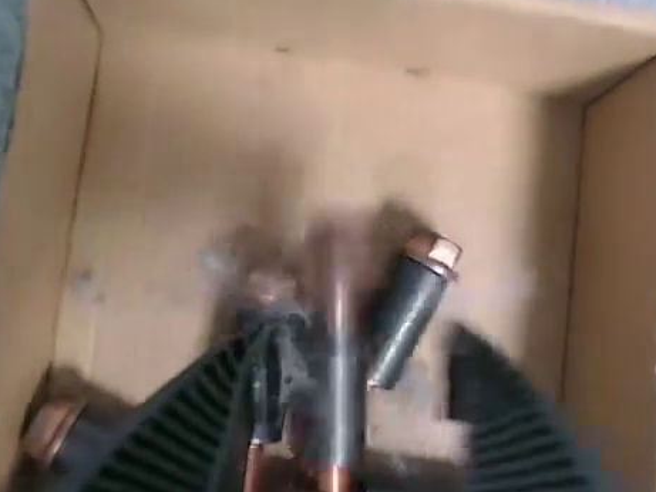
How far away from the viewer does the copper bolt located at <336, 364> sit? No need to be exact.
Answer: The copper bolt located at <336, 364> sits about 18 cm away.
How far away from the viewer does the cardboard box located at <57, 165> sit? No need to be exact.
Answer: The cardboard box located at <57, 165> sits about 17 cm away.
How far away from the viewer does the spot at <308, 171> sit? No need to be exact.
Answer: The spot at <308, 171> sits about 20 cm away.
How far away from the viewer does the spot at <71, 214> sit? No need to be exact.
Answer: The spot at <71, 214> sits about 19 cm away.
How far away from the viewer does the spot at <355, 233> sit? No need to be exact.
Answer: The spot at <355, 233> sits about 20 cm away.
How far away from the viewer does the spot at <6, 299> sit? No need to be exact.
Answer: The spot at <6, 299> sits about 15 cm away.
